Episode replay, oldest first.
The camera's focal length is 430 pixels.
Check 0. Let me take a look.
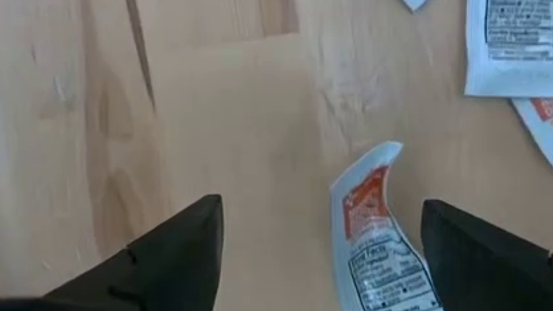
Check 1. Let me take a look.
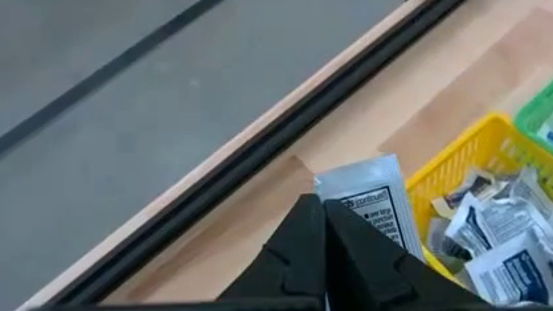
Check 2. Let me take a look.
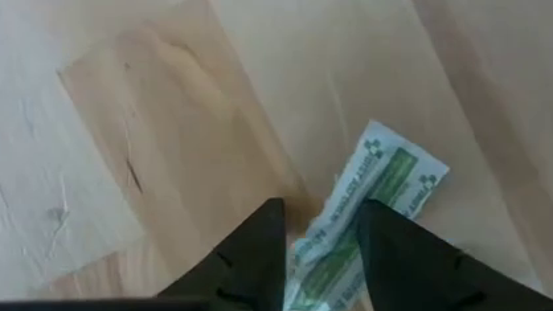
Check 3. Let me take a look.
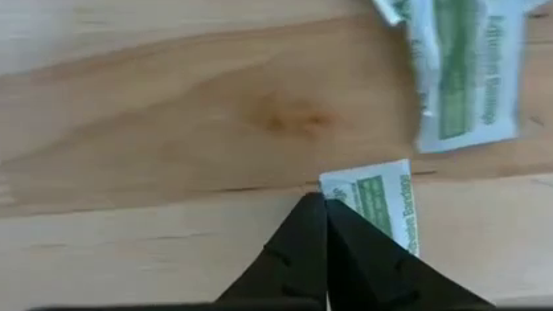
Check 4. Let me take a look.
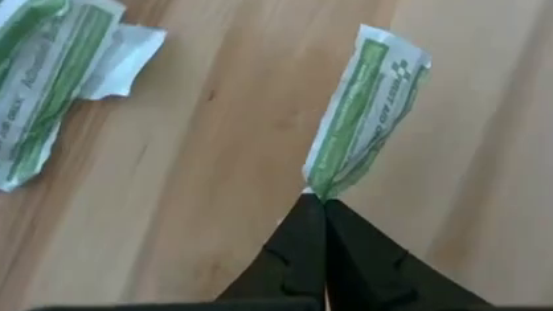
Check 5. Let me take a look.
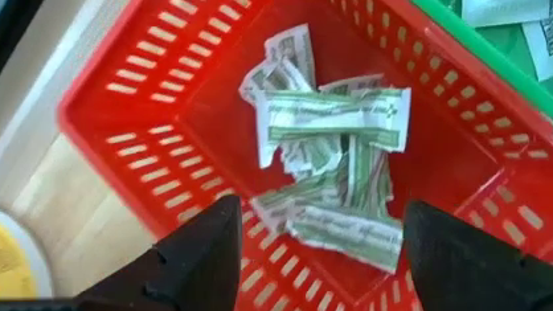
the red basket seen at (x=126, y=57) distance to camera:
6.5 in
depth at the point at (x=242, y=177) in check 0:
4.9 in
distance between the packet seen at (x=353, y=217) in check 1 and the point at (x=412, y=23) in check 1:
14.0 in
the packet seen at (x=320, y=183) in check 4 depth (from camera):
4.2 in
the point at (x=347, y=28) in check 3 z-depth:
3.4 in
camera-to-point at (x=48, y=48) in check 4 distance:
4.3 in
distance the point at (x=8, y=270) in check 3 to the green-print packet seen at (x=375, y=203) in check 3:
3.8 in
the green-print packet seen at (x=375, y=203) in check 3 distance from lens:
4.2 in
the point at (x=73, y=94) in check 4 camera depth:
4.5 in
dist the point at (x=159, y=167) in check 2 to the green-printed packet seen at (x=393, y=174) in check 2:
2.1 in
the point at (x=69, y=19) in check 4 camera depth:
4.4 in
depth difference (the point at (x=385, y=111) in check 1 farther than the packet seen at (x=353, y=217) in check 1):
11.0 in
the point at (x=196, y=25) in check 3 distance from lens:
3.3 in
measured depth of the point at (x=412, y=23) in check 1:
15.8 in
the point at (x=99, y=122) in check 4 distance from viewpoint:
4.7 in
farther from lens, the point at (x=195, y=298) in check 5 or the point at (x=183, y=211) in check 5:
the point at (x=183, y=211) in check 5
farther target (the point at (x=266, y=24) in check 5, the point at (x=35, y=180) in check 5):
the point at (x=35, y=180) in check 5
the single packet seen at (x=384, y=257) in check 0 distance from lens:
5.0 in
